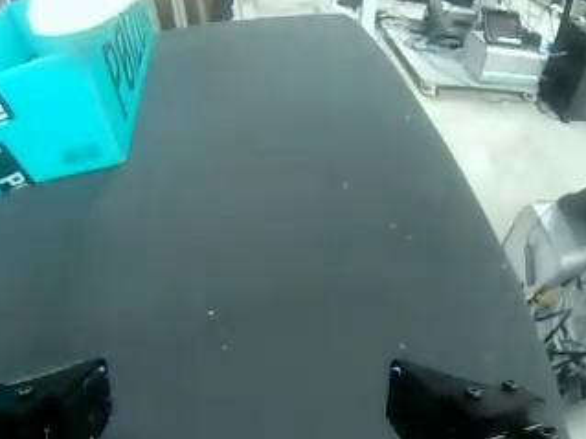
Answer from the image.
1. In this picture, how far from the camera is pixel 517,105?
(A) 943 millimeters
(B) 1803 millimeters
(B)
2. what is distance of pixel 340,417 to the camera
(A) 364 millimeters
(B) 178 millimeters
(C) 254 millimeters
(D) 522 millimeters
(C)
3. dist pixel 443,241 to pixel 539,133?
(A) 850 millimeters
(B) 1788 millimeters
(B)
